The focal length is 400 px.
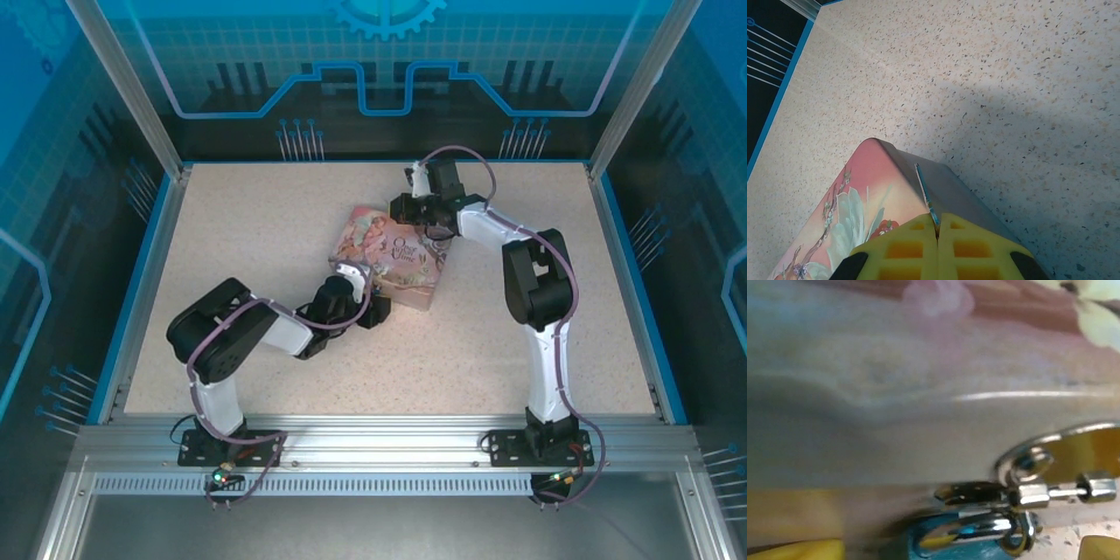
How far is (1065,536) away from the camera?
0.127 meters

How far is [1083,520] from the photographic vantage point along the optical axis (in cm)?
12.4

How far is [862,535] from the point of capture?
3.97 inches

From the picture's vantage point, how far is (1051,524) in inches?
4.84

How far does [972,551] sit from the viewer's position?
9.8 centimetres

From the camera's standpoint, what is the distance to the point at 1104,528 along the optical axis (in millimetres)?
132

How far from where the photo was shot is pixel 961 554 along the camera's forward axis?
9.7 cm
